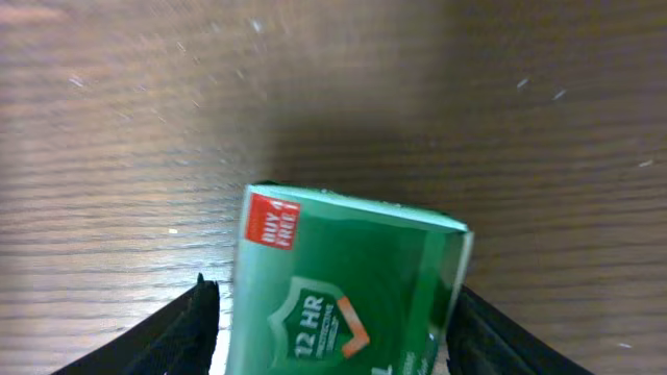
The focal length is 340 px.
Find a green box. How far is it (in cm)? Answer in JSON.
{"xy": [352, 261], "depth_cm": 7.1}
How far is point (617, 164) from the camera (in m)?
0.096
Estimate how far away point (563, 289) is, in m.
0.099
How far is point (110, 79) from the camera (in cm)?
10.5
